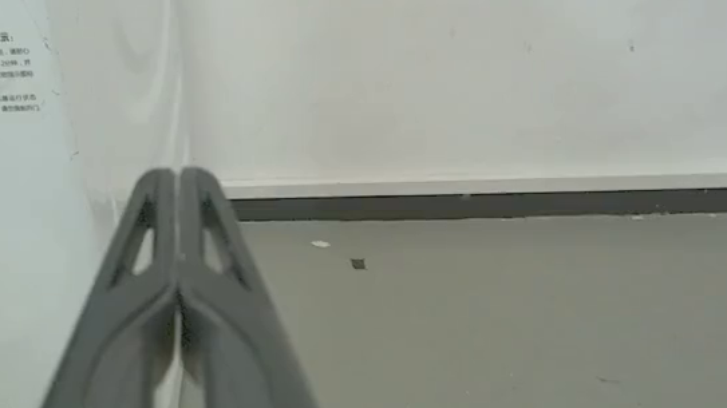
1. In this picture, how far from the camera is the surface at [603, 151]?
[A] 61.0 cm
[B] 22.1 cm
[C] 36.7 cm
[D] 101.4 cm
D
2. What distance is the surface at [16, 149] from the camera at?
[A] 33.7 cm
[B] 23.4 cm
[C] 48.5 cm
A
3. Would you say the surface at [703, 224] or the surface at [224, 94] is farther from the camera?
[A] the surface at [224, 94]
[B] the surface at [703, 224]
B
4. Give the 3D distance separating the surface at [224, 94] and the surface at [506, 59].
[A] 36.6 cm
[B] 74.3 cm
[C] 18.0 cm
A
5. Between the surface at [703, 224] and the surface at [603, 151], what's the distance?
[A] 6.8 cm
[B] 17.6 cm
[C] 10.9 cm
B
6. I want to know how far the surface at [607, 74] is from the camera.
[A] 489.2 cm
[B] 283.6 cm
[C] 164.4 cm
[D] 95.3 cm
D
